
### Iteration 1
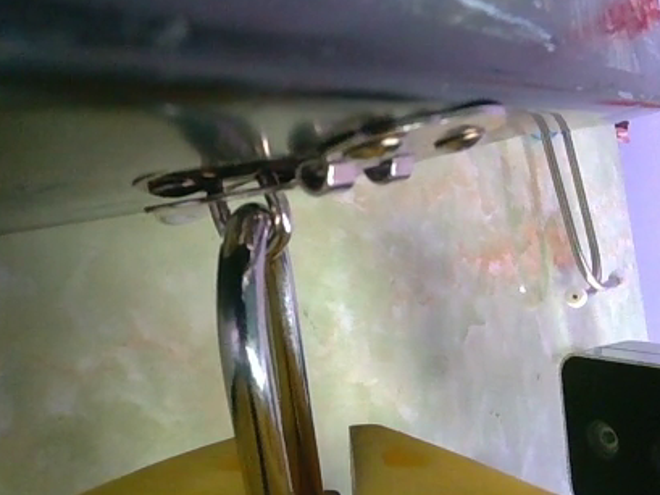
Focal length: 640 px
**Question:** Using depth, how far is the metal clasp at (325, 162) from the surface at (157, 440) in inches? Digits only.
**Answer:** 3.2

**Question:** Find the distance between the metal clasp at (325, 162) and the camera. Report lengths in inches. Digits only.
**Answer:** 2.8

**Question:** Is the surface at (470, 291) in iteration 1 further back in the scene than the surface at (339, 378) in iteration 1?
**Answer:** Yes.

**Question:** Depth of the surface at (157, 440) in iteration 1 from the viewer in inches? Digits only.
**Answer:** 5.0


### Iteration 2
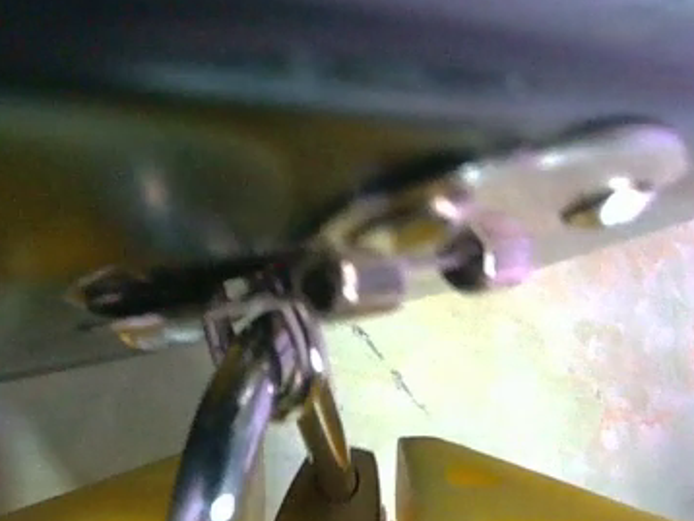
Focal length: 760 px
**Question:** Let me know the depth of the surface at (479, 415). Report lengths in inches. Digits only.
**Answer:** 5.9

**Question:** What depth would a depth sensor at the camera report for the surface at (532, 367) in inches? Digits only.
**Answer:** 6.5

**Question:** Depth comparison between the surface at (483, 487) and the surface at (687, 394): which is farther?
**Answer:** surface at (687, 394)

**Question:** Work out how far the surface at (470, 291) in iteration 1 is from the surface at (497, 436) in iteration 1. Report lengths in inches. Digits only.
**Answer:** 2.4


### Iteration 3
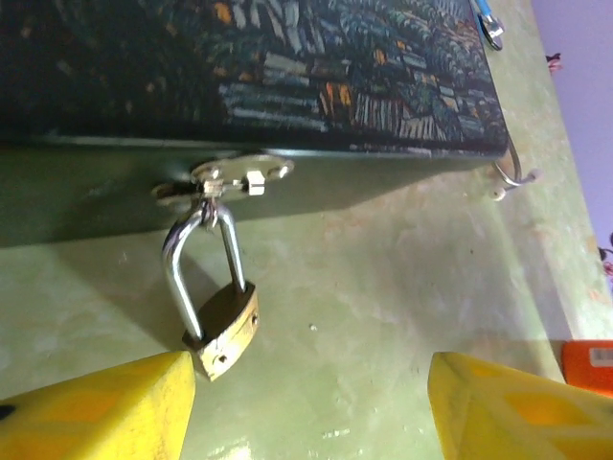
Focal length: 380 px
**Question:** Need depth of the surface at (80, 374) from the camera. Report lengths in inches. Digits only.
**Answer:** 4.5

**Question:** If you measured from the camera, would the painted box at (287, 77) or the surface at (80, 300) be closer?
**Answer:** painted box at (287, 77)


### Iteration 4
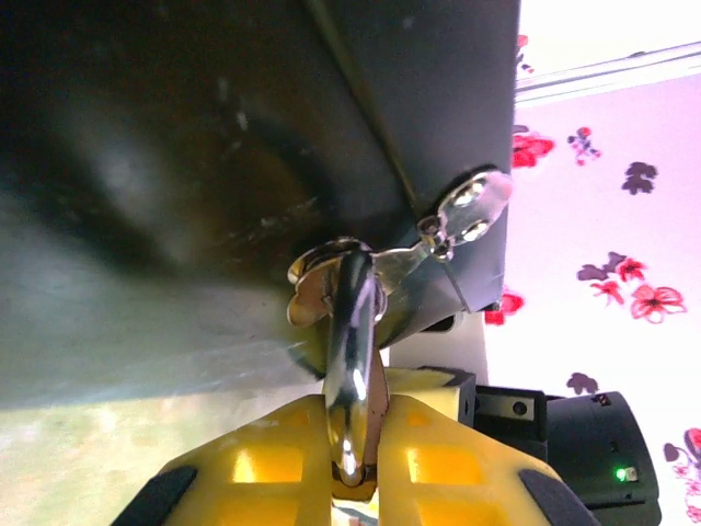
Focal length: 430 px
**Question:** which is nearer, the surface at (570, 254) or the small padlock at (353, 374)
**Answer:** small padlock at (353, 374)

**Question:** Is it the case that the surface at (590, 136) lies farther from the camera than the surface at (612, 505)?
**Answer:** Yes.


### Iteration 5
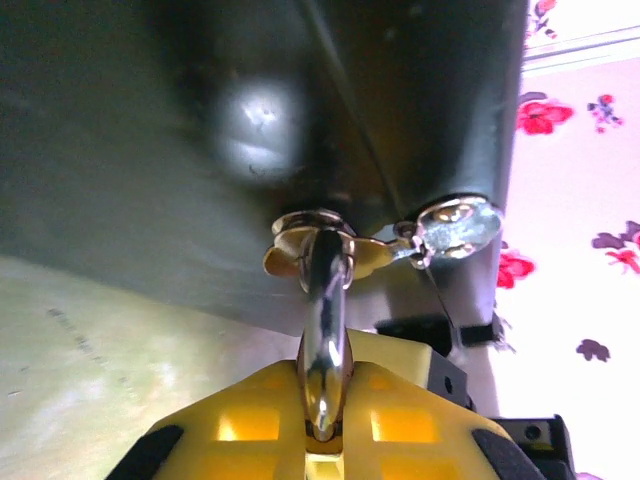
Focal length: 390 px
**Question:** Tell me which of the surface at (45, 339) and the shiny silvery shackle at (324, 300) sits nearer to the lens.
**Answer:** shiny silvery shackle at (324, 300)

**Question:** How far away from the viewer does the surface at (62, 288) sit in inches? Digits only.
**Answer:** 4.0


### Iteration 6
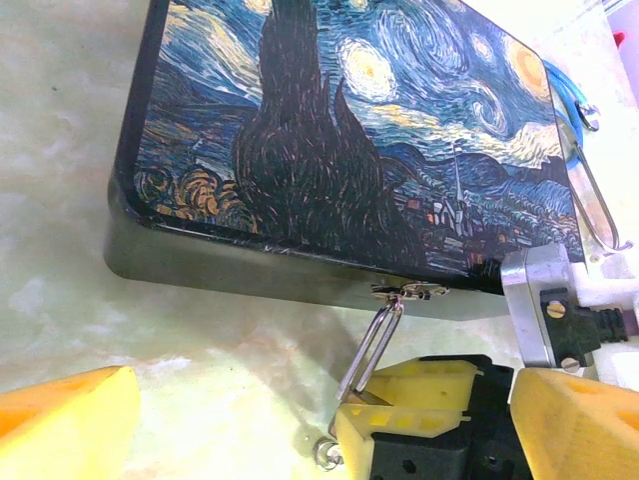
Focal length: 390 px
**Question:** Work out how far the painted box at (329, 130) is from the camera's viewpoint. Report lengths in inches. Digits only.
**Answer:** 5.9

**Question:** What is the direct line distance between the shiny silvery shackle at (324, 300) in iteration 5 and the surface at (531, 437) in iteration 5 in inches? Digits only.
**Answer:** 5.3

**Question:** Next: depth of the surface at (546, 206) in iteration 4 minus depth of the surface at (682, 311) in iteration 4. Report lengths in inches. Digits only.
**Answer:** 3.7

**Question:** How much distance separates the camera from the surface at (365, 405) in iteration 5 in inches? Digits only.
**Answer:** 2.8

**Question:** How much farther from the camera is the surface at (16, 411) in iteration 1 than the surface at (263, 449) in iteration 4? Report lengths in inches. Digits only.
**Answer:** 1.3

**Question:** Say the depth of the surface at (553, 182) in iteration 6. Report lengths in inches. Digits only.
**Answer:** 9.0

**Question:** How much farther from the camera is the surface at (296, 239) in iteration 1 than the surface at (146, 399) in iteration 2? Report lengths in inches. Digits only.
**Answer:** 2.8

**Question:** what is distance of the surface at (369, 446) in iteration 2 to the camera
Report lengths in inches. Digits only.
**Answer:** 5.0

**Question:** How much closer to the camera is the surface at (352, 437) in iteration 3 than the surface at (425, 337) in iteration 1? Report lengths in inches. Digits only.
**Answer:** 2.1

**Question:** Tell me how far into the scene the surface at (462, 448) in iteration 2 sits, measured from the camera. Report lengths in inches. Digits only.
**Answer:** 3.4

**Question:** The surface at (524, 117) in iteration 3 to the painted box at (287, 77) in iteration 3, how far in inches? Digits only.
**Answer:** 17.4

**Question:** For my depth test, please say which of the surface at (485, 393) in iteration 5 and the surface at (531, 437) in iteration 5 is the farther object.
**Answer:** surface at (485, 393) in iteration 5

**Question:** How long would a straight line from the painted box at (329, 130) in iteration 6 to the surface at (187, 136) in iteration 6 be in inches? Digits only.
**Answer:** 2.2

